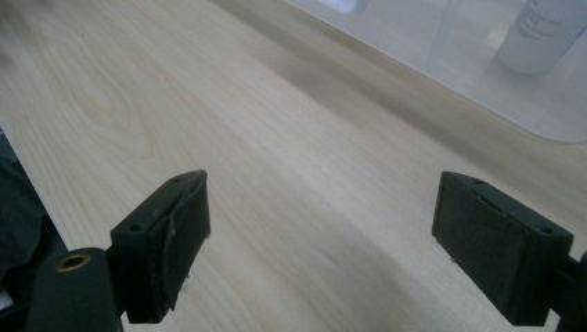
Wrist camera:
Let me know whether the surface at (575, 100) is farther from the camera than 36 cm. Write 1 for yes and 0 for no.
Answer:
0
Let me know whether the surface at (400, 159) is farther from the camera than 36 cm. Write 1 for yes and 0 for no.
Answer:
0
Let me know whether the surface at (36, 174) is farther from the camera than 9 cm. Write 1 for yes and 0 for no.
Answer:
1
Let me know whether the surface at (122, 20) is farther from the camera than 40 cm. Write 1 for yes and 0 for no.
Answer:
0
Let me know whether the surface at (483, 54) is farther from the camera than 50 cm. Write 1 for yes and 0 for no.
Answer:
0
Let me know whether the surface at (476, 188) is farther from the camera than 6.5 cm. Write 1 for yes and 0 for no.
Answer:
1
